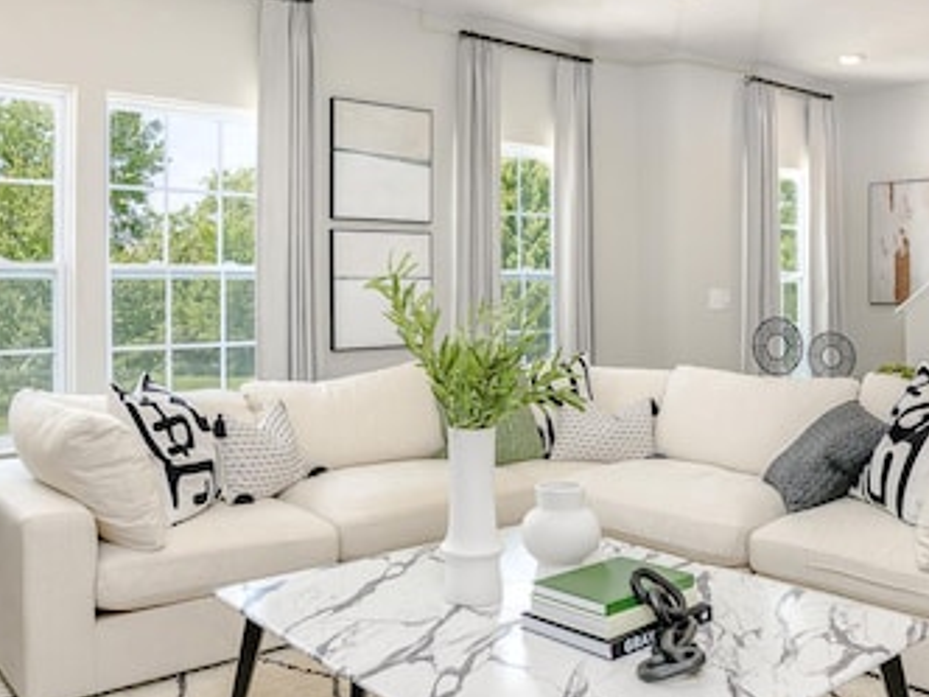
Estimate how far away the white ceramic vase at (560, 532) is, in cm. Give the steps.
Endpoints: (560, 480), (560, 571)
Real span ~ 22.7 cm
Apparent span = 571 - 480 = 91 px
Focal length ~ 990 px
Depth = focal length * real span / apparent span = 990 * 22.7 / 91 = 247.0 cm
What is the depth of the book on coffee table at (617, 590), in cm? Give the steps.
Endpoints: (534, 592), (695, 578)
Real span ~ 35.7 cm
Apparent span = sqrt((695 - 534)**2 + (592 - 578)**2) = 162 px
Depth = focal length * real span / apparent span = 990 * 35.7 / 162 = 218.2 cm
